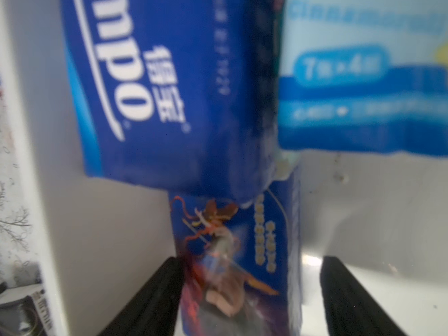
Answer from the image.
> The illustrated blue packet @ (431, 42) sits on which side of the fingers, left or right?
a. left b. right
b.
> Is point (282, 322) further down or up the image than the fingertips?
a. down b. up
a.
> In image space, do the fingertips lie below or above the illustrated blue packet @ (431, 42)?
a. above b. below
b.
